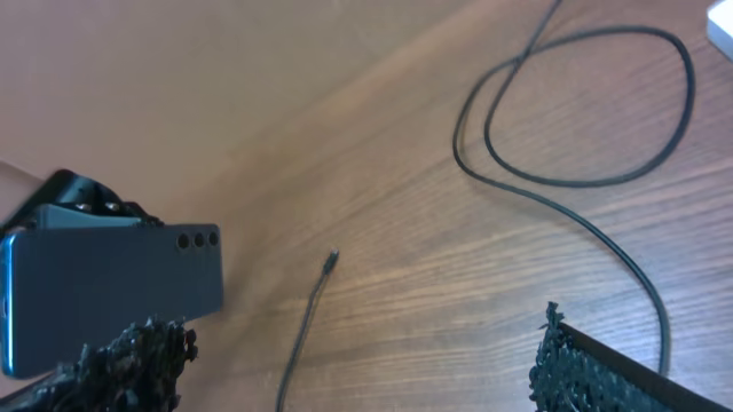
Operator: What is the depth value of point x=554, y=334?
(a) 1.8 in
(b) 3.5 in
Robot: b
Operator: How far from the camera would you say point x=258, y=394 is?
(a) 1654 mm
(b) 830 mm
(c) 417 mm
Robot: c
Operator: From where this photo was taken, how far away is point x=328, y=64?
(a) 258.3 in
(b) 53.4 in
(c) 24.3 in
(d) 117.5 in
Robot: c
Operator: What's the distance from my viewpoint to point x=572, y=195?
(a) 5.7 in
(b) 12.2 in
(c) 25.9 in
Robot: b
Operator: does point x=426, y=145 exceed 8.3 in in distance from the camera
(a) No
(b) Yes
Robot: b
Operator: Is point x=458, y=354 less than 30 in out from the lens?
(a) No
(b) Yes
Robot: b
